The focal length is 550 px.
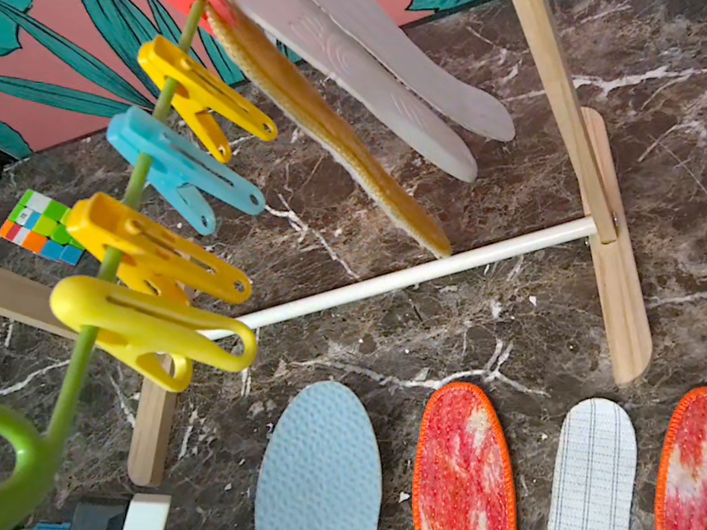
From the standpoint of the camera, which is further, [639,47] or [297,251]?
[297,251]

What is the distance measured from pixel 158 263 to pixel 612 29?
439 millimetres

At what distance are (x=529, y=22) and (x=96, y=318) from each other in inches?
7.39

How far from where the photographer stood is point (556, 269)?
404mm

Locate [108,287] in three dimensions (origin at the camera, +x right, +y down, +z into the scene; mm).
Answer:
(-67, 6, 189)

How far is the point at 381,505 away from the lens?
0.414 metres

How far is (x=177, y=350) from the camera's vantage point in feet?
0.655

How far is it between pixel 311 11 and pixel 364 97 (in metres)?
0.054

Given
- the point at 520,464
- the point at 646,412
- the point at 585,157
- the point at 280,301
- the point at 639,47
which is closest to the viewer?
the point at 585,157

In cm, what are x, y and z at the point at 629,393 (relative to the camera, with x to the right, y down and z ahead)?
(18.4, 8.2, 33.9)

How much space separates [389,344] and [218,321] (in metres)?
0.271

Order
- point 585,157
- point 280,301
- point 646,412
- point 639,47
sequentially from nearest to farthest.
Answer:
point 585,157, point 646,412, point 639,47, point 280,301

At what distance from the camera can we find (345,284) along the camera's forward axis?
0.515 m

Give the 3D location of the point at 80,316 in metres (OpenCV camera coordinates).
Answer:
(-0.072, 0.014, 0.185)

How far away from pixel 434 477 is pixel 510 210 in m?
0.206

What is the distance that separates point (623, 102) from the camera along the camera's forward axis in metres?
0.427

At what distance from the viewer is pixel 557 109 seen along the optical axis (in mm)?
265

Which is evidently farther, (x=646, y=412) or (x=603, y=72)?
(x=603, y=72)

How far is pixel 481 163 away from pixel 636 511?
0.295m

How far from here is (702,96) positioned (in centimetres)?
38.7

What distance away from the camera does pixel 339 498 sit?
426mm

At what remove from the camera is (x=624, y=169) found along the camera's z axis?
40.3 cm
